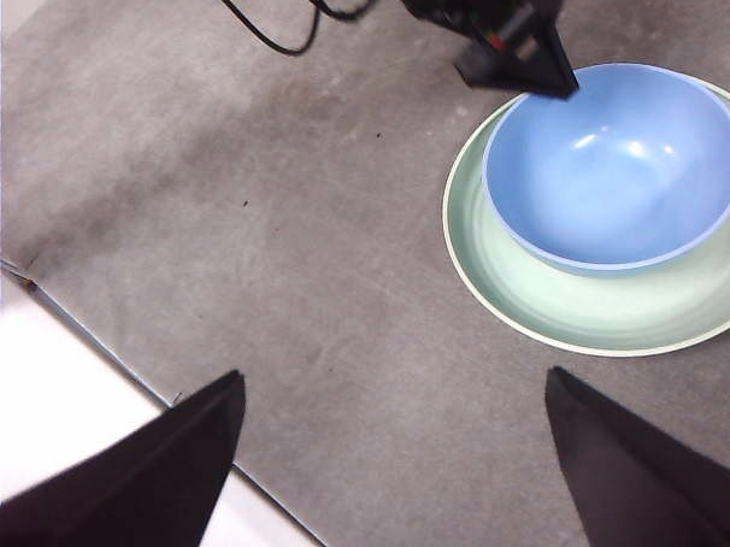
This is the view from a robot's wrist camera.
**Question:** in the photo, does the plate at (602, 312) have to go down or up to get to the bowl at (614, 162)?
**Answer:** up

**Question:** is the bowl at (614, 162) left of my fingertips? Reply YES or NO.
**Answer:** NO

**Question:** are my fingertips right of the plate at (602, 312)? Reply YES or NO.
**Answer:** NO

